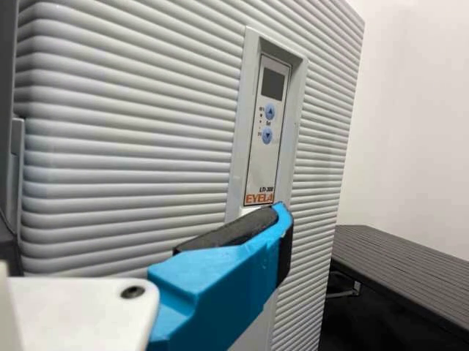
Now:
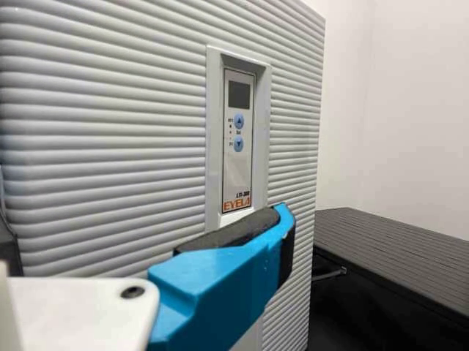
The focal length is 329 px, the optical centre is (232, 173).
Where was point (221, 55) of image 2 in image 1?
[260, 38]
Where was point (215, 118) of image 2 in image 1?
[247, 104]
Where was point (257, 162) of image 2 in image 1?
[284, 158]
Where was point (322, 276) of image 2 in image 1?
[335, 295]
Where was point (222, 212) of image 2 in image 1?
[243, 205]
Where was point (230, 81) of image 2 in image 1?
[265, 68]
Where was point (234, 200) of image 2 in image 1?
[257, 194]
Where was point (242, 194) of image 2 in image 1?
[266, 189]
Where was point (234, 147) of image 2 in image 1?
[263, 138]
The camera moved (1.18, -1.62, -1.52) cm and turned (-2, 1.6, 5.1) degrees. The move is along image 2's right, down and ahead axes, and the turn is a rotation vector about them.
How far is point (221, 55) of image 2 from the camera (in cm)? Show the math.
Same point in image 1: (260, 38)
Lens distortion: small
Without the rotation = (260, 38) rotated by (2, -1.6, -5.1) degrees = (238, 23)
Shift in y = 23 - 55 = -32 px
Pixels from centre = 23 - 173 = -150 px
Depth = (focal length * move down - pixels from centre * move ahead) / shift = (329 * (-1.62) - (-150) * (-1.52)) / (-32) = (-532.98 - 228) / (-32) = -760.98 / (-32) = 23.8 cm
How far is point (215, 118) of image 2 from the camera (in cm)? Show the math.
Same point in image 1: (247, 104)
Lens distortion: small
Without the rotation = (247, 104) rotated by (2, -1.6, -5.1) degrees = (231, 91)
Shift in y = 91 - 118 = -27 px
Pixels from centre = 91 - 173 = -82 px
Depth = (focal length * move down - pixels from centre * move ahead) / shift = (329 * (-1.62) - (-82) * (-1.52)) / (-27) = (-532.98 - 124.64) / (-27) = -657.62 / (-27) = 24.4 cm
